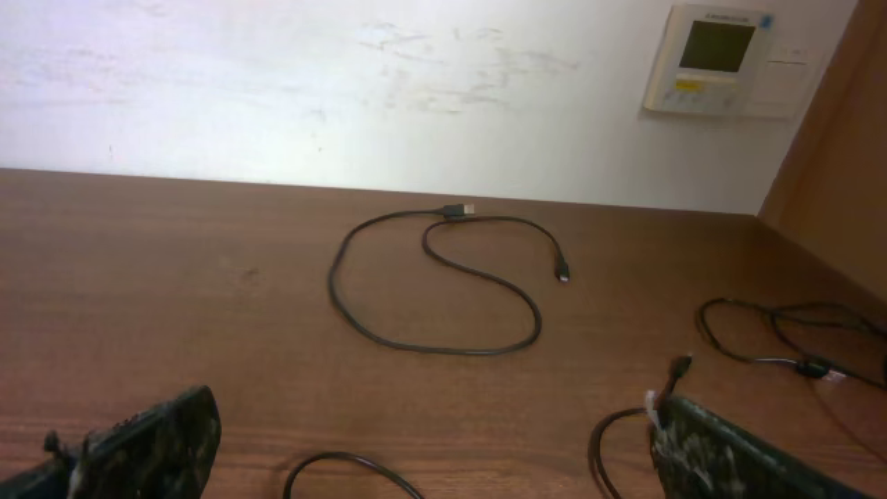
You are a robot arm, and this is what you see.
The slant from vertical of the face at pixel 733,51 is 0 deg.
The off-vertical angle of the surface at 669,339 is 90 deg.
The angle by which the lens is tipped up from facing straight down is 60 deg.
